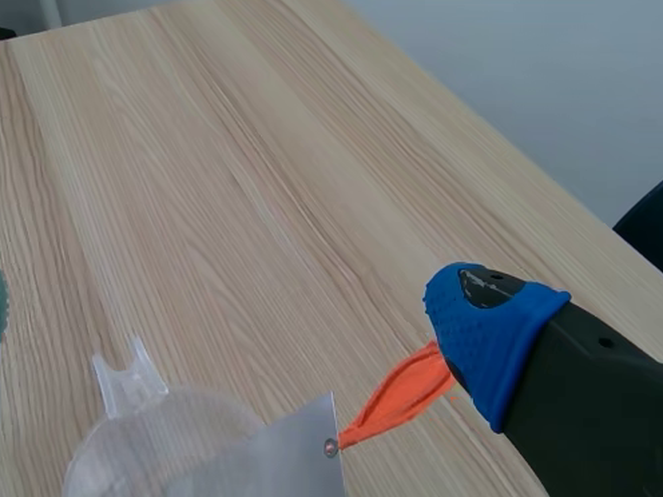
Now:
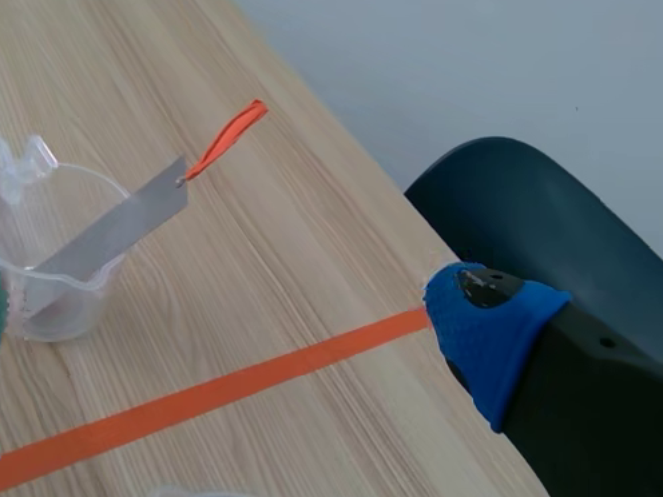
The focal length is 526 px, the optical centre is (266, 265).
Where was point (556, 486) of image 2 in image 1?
on the gripper
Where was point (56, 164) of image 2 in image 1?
[166, 390]
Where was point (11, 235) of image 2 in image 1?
[132, 470]
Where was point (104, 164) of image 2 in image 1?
[233, 298]
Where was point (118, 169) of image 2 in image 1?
[249, 299]
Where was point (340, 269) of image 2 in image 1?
hidden
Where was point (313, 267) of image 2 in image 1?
hidden
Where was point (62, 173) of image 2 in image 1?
[175, 398]
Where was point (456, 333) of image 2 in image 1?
on the gripper
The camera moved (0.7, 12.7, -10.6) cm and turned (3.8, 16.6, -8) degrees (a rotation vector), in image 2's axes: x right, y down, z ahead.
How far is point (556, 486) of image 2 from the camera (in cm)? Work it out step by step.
In image 1: it moves with the camera, so can't triangulate
Depth ≈ 8.5 cm
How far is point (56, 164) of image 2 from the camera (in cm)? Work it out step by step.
In image 1: (166, 390)
Lens distortion: small
Corrected for the turn = (166, 390) rotated by (-3.8, -16.6, 8) degrees = (-32, 415)
Parallax in y = 415 - 164 = 251 px
Pixels from centre = 415 - 265 = 150 px
Depth = (focal length · move down - pixels from centre · move ahead) / parallax = (526 · 12.7 - 150 · (-10.6)) / 251 = (6680.2 - (-1590)) / 251 = 8270.2 / 251 = 32.9 cm
